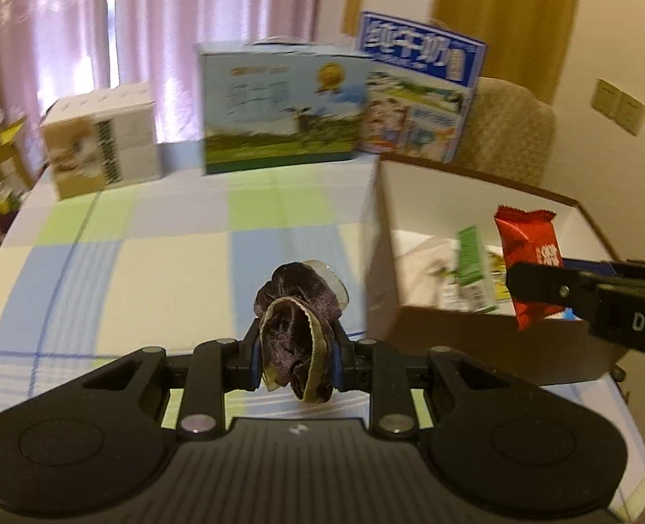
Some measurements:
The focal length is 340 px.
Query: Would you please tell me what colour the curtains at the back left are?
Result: The curtains are a pale pinkish purple.
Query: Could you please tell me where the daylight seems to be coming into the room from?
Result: Daylight seems to be coming through the curtains at the back left.
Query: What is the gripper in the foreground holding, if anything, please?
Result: A dark, gathered fabric scrunchie with pale edging
Query: Checking: how far is the dark scrunchie at x=296, y=319 from the checked cloth at x=126, y=246? No need to be exact. Say it as you would aloud.
Result: Fourteen inches
Query: Tell me the distance from the viewpoint to the surface at x=130, y=260. No need to be exact. Say it as you would aloud.
Result: Fourteen inches
Query: For my depth test, please say which of the surface at x=8, y=196 and the checked cloth at x=126, y=246 is the farther object.
Result: The surface at x=8, y=196
